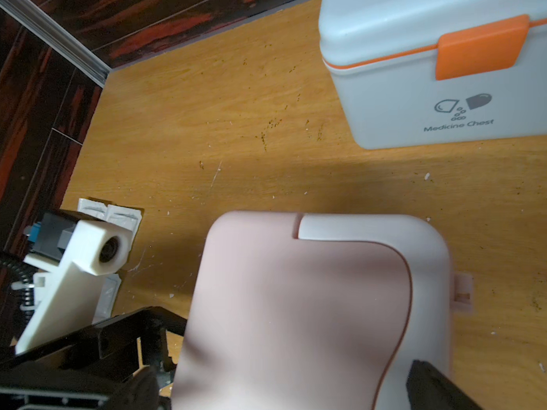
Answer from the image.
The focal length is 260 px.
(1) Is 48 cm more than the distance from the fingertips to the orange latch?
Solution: yes
